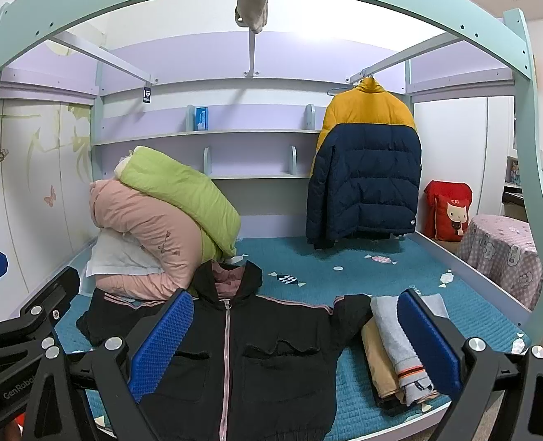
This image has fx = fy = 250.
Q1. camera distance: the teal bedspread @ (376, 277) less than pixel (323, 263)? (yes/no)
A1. Yes.

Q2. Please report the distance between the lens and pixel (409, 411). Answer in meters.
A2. 0.412 m.

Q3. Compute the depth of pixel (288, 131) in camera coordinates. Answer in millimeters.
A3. 1203 mm.

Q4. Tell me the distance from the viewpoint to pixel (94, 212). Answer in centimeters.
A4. 86.4 cm.

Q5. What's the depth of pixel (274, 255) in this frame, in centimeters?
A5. 128.4 cm.

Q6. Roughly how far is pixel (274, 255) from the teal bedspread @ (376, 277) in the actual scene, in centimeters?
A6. 52.0 cm.

